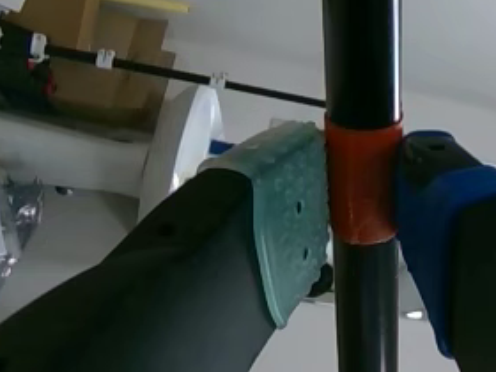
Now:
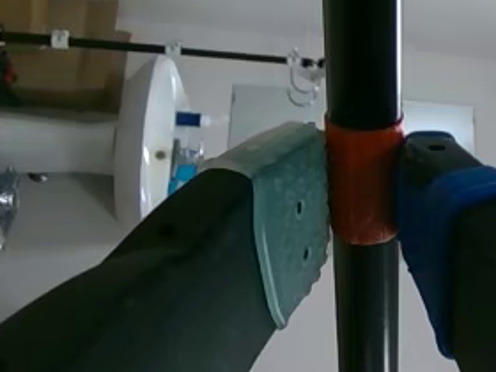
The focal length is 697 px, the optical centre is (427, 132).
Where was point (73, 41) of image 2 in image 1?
[117, 62]
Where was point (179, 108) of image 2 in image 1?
[214, 137]
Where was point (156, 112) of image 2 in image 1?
[191, 140]
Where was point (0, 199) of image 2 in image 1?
[23, 211]
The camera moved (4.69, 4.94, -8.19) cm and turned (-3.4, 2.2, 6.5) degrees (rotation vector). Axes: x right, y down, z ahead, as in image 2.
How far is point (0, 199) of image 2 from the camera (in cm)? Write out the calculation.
Match in image 1: (23, 211)
Lens distortion: too large to triangulate
Estimated depth ≈ 195.8 cm
